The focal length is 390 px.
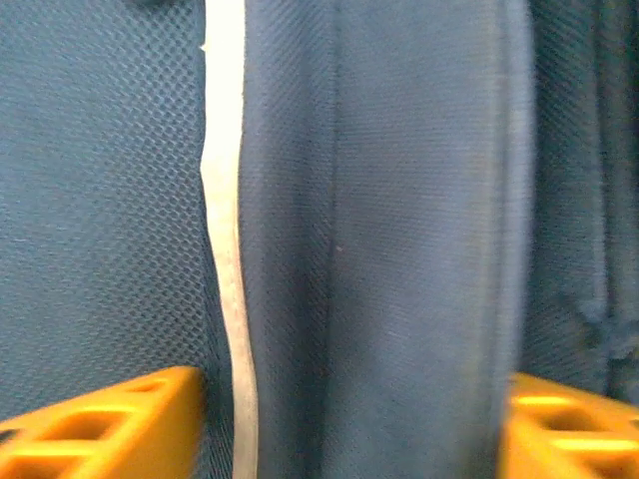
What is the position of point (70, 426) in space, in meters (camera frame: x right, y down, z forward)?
(-0.044, 0.033, 0.069)

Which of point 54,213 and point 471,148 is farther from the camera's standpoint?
point 54,213

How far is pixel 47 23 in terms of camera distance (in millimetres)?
97

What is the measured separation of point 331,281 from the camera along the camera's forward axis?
91 mm

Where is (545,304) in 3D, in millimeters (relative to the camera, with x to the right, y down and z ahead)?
(52, 15, 89)

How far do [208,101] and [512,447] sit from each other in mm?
88

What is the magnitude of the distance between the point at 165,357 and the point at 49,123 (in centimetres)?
6.4

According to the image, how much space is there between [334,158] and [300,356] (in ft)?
0.15

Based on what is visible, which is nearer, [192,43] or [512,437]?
[512,437]

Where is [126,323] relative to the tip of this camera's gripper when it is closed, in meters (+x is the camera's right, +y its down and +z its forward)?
(-0.047, -0.014, 0.000)

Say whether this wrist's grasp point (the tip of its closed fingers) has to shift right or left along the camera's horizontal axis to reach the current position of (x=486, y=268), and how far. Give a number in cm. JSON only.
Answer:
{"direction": "right", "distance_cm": 2.6}

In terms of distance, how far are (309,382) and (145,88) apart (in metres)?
0.08

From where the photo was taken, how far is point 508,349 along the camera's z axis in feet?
0.21

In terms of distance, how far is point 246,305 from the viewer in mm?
87

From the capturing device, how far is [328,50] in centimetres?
8.5

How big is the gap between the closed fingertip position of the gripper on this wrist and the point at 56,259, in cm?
7.3

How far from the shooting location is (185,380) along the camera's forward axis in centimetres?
8.4

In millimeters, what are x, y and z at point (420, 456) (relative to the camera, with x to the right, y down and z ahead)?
(20, 42, 75)

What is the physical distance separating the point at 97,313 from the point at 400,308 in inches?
2.84

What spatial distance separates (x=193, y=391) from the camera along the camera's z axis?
3.43 inches

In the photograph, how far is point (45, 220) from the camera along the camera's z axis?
0.316ft

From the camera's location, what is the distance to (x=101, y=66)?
94mm

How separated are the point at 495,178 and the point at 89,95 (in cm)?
9.3

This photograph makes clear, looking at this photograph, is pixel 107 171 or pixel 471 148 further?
pixel 107 171
